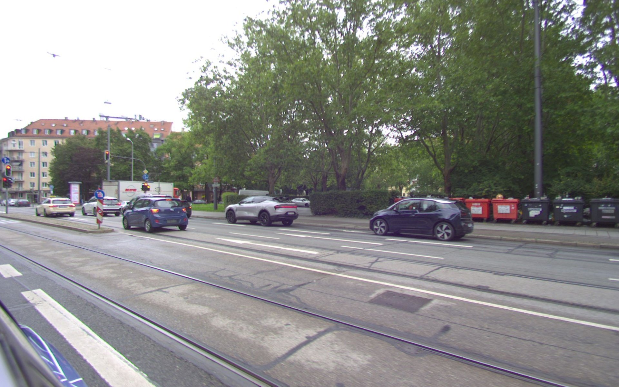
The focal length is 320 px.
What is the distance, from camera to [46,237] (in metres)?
12.0

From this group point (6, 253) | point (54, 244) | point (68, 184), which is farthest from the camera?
point (68, 184)

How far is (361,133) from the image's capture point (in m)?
21.1

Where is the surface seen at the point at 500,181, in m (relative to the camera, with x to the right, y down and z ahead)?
(11.79, -0.64, 19.35)

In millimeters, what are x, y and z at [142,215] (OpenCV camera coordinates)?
(-7025, 956, 13894)

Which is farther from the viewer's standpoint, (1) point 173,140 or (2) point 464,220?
(1) point 173,140

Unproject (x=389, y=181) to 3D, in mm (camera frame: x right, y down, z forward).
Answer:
(18447, -2243, 70044)

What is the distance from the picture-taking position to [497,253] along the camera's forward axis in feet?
28.4

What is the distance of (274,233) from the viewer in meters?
13.7

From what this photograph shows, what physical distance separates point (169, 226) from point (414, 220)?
9938 millimetres

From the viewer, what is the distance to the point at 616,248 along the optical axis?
403 inches

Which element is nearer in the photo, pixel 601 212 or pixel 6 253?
pixel 6 253

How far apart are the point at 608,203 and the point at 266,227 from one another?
15.8 m

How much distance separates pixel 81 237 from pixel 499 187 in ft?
66.7

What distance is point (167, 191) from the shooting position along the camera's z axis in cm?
4632

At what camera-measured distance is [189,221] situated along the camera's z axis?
14158mm

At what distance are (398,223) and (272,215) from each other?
686 cm

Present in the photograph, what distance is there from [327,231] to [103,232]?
31.5ft

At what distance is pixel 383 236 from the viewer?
1285 centimetres

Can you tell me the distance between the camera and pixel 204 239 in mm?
11104

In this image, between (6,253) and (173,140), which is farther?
(173,140)

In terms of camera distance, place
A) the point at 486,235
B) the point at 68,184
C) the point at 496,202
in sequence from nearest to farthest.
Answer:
the point at 486,235 → the point at 496,202 → the point at 68,184

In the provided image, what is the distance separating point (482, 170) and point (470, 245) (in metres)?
15.6
